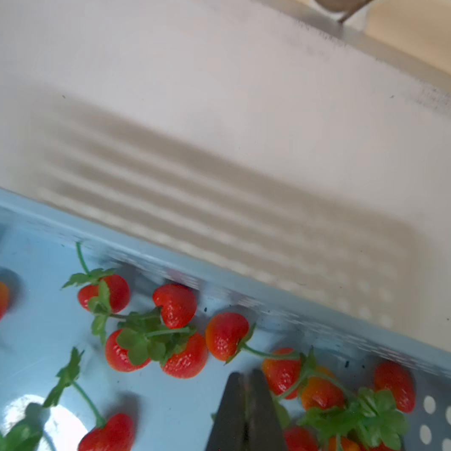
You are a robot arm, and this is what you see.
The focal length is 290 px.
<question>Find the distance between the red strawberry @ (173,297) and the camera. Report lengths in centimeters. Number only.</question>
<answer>16</answer>
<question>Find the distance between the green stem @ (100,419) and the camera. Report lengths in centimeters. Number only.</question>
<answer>16</answer>
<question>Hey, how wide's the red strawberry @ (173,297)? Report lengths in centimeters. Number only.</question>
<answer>2</answer>
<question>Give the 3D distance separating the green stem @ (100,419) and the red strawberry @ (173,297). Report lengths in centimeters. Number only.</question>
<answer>7</answer>
